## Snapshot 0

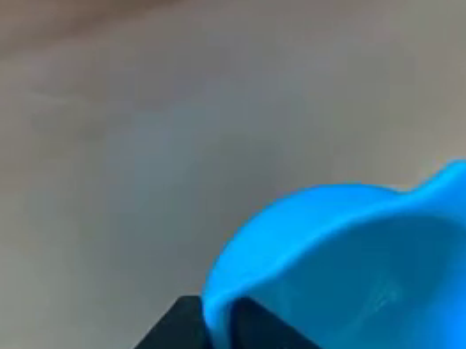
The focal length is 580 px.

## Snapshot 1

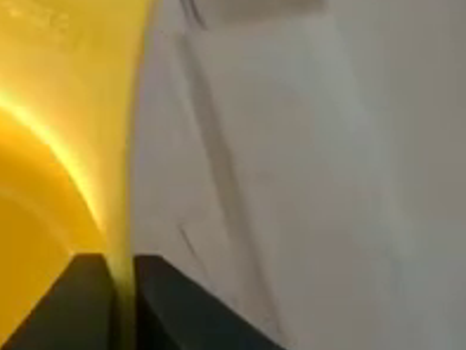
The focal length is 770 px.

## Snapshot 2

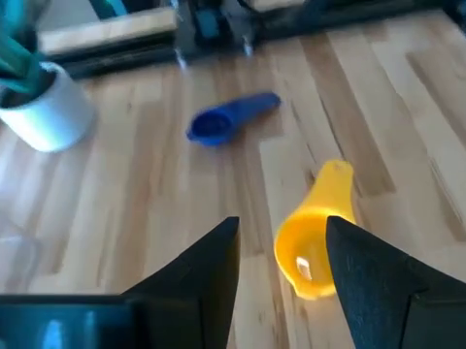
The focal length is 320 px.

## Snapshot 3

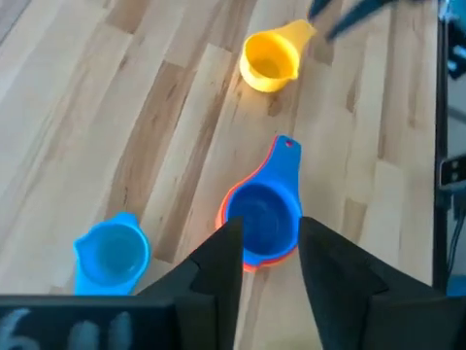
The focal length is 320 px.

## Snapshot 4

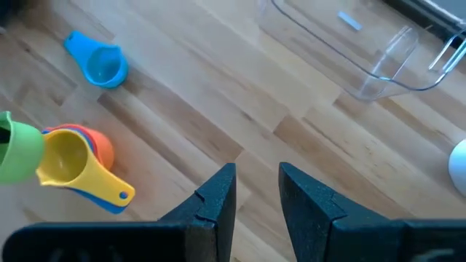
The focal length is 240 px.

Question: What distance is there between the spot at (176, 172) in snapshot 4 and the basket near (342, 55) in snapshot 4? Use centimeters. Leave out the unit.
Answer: 31

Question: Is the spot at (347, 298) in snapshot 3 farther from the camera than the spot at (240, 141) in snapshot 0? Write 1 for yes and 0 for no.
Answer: 0

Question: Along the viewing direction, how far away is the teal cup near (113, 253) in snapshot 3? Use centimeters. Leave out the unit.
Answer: 31

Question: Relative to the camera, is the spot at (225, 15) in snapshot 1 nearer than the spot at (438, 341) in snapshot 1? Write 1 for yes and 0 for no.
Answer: 0

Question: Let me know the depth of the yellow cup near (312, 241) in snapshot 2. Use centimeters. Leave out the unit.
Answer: 27

